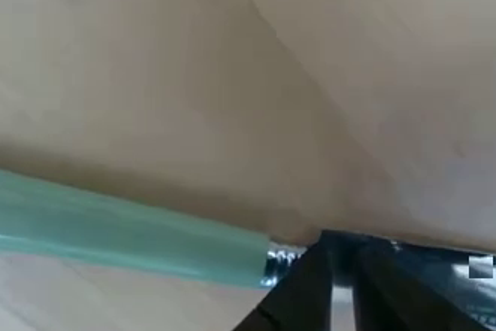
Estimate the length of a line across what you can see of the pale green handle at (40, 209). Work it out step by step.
Physical size ≈ 1.3 cm
Endpoints: (34, 252), (45, 182)
Size in the image = √((45 - 34)² + (252 - 182)²) = 71 px
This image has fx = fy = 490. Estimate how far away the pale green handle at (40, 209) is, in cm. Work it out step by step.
Distance from the camera = focal length × physical size / size in the image = 490 × 1.3 / 71 = 9.0 cm
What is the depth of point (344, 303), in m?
0.110
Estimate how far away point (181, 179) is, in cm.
9.6
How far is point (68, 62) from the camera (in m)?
0.087
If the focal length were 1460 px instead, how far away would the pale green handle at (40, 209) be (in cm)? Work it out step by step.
Distance from the camera = focal length × physical size / size in the image = 1460 × 1.3 / 71 = 26.7 cm
